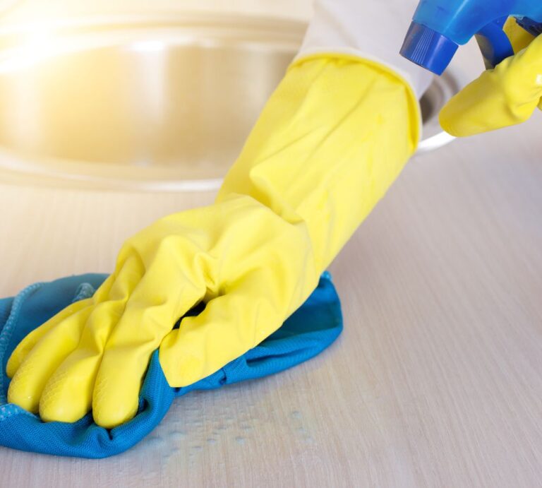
open gripper how much for the blue spray nozzle near (428, 48), in cm?
2.7 centimetres or so.

Tell me how far into the scene the yellow rubber glove near (231, 247) sits, measured from the camera. (in cm)
Looks like 62.5 centimetres.

Find the depth of the blue spray nozzle near (428, 48). (in cm)
Around 56.7 centimetres.

